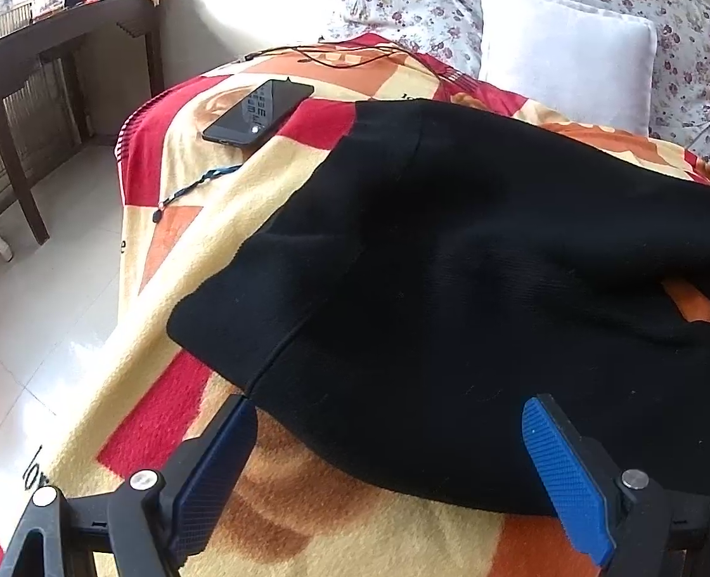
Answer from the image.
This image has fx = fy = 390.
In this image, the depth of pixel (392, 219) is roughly 218 millimeters.
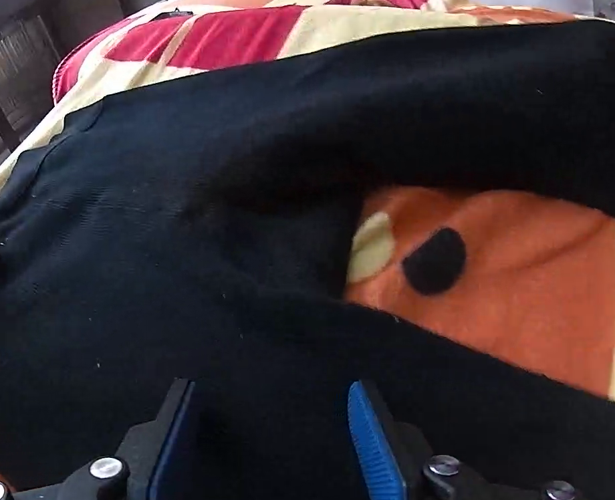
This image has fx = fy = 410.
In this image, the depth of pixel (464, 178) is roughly 175 millimeters.
